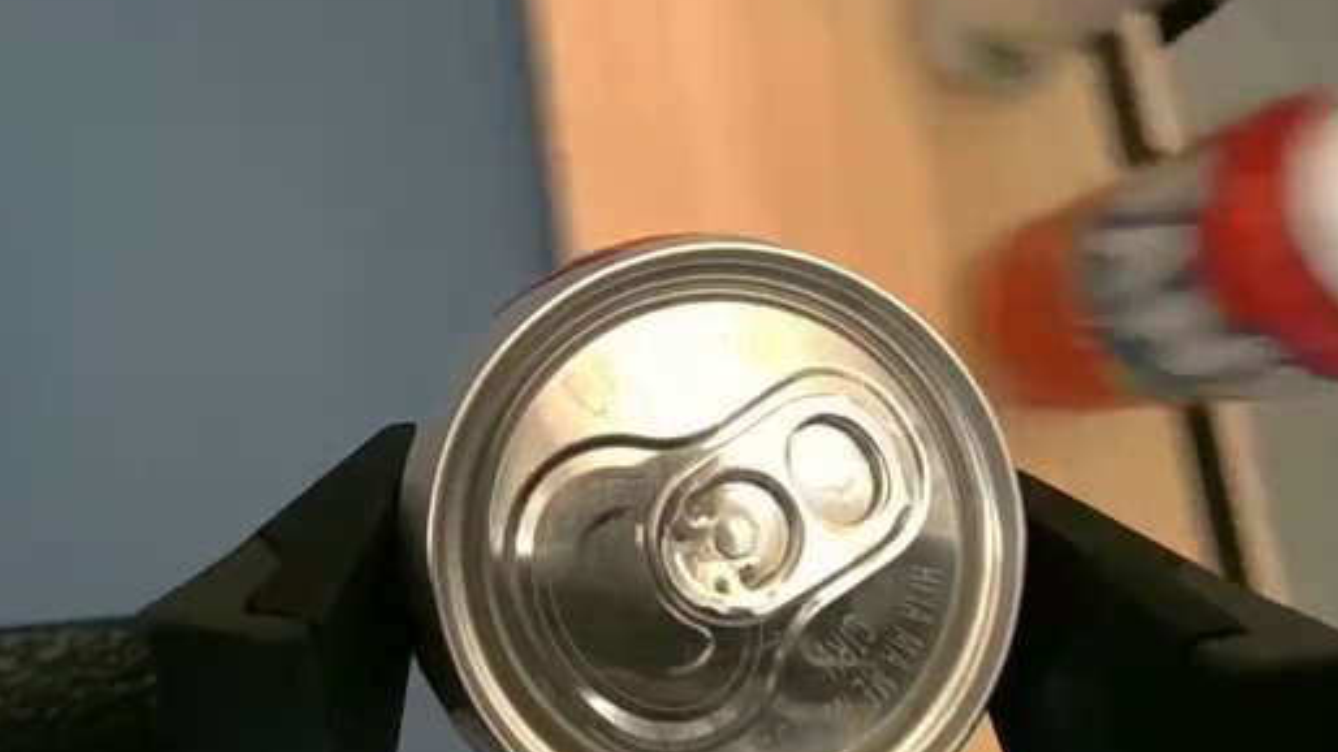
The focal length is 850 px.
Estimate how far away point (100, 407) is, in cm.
28.7
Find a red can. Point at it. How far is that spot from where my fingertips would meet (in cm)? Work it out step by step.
Where the fingertips would meet: pixel (706, 491), depth ~ 10.9 cm
Red can: pixel (1235, 279), depth ~ 17.7 cm
Forward = object depth - fingertip depth = 17.7 - 10.9 = 6.8 cm
Right of the fingertips ~ 11.9 cm
Down from the fingertips ~ -3.3 cm
Distance = sqrt(forward**2 + right**2 + down**2) = sqrt(6.8**2 + 11.9**2 + (-3.3)**2) = 14.1 cm
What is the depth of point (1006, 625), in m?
0.077
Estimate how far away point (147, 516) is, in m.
0.283
